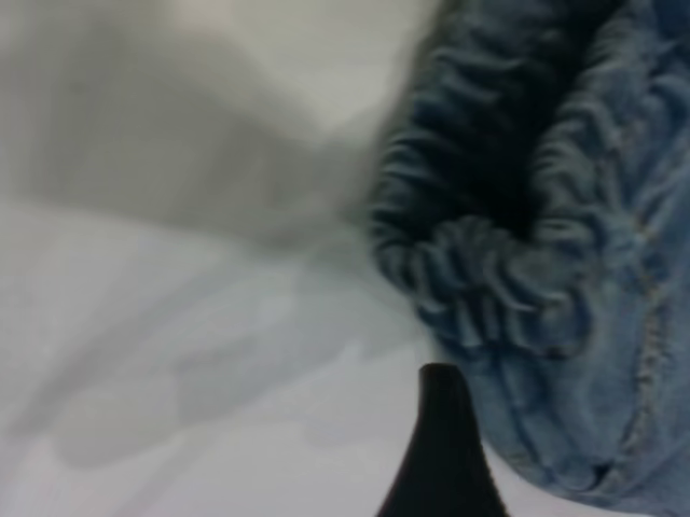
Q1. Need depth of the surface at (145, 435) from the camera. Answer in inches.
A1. 5.4 in.

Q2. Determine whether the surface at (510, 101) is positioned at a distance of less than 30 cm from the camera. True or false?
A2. True.

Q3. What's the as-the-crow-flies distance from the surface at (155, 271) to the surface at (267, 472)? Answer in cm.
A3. 6.6 cm.

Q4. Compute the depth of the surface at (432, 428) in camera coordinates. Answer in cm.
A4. 10.0 cm.

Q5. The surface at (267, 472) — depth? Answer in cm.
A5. 16.3 cm.

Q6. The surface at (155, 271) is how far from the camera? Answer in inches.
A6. 4.8 in.

